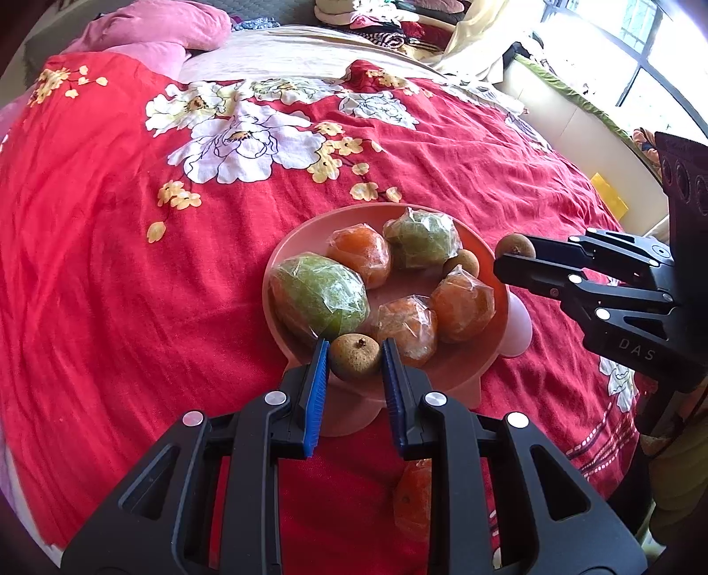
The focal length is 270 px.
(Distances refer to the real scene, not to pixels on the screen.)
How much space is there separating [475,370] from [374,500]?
0.089 m

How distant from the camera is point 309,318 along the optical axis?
0.122 meters

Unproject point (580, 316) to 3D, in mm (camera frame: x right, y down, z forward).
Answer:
(108, 16, 96)

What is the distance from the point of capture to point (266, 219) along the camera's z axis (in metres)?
0.174

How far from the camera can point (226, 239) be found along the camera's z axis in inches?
6.21

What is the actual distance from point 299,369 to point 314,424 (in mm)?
26

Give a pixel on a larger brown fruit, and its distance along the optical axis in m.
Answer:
(515, 246), 0.137 m

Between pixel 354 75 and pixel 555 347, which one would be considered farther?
pixel 354 75

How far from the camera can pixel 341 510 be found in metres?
0.098

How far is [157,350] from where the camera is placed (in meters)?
0.115

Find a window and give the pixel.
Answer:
(641, 66)

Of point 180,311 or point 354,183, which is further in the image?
point 354,183

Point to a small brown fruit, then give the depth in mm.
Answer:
[460, 261], 168 mm

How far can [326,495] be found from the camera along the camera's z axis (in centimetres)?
10.1

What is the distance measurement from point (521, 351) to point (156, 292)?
22.4 centimetres

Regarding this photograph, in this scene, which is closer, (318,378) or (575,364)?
(318,378)

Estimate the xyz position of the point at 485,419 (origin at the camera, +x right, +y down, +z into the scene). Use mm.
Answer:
(42, 43, 72)

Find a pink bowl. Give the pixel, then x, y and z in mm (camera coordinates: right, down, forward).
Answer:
(319, 225), at (-22, -36, 168)

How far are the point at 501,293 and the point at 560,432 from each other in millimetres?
117

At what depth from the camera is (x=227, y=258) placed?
0.494ft

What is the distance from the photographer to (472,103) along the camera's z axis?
16.71 inches
